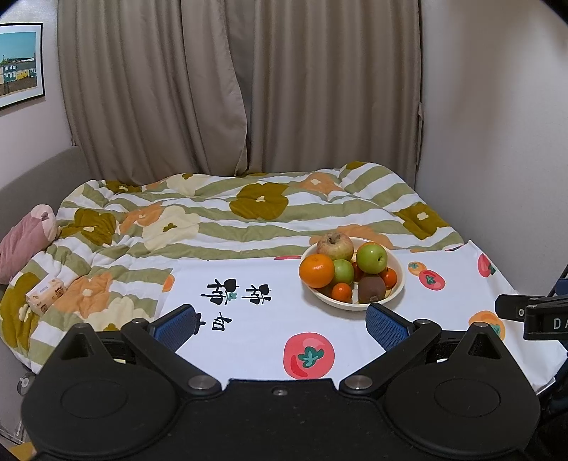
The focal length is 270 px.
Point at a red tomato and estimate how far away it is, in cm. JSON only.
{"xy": [308, 353], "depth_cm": 37.1}
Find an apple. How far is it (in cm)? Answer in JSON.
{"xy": [371, 256], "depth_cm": 43.1}
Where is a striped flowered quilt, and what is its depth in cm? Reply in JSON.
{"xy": [119, 247], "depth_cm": 92.1}
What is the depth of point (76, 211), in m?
0.999
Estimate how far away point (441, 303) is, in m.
0.424
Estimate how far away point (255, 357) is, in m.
0.368
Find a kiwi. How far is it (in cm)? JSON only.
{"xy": [371, 288], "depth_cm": 41.9}
